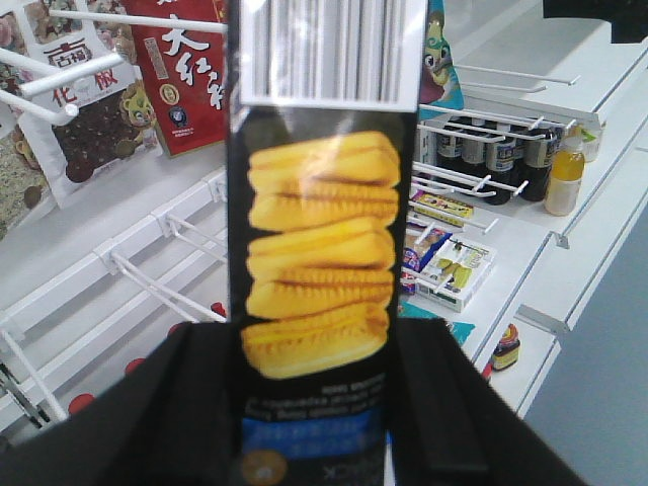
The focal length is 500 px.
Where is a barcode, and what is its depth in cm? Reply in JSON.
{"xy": [311, 53], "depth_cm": 8.2}
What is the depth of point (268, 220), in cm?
8.7
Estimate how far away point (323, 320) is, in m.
0.092
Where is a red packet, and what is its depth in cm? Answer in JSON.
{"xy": [180, 61], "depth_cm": 55.8}
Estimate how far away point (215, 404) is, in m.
0.084
